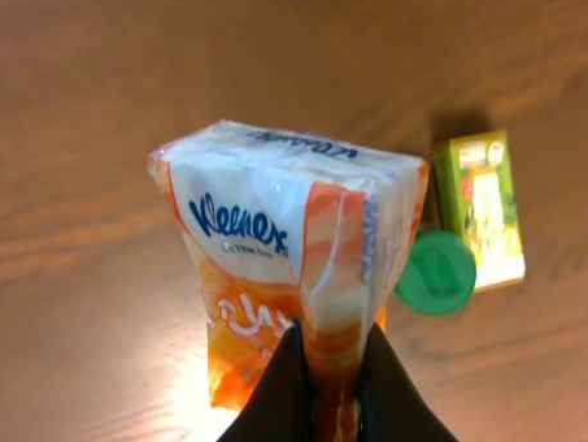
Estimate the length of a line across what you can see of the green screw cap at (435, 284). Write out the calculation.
Actual size ≈ 6.6 cm
Edge pixels: (424, 314), (455, 235)
Size in pixels = sqrt((455 - 424)^2 + (314 - 235)^2) = 85 px
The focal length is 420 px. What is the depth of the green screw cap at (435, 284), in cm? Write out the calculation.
Depth = focal length * actual size / size in pixels = 420 * 6.6 / 85 = 32.6 cm
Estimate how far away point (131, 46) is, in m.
0.357
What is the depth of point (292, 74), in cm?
37.8
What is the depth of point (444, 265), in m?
0.330
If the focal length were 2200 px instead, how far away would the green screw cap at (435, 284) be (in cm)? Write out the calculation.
Depth = focal length * actual size / size in pixels = 2200 * 6.6 / 85 = 170.8 cm
